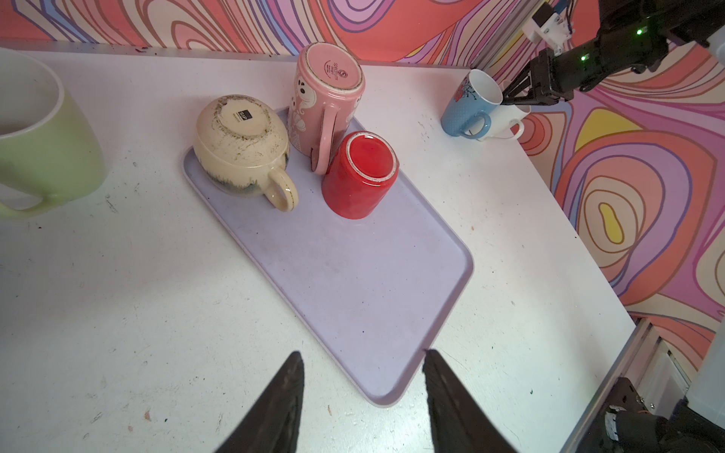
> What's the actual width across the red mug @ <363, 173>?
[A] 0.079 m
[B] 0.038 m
A
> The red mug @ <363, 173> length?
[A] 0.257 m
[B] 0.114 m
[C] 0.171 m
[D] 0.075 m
B
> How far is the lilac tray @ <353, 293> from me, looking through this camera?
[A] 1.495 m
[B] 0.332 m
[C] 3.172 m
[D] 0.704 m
B
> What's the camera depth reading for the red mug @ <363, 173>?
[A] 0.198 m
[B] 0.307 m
B
